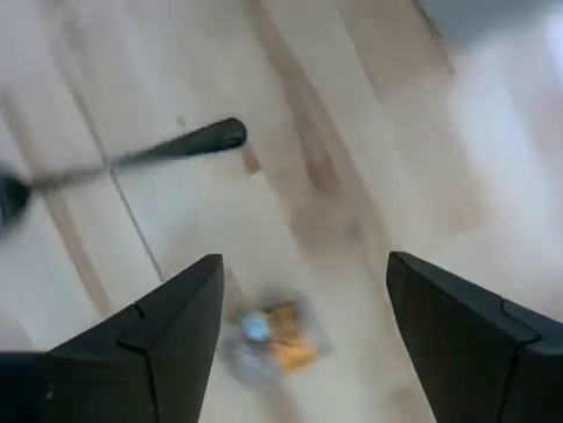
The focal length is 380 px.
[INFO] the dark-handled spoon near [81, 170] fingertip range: 186 millimeters
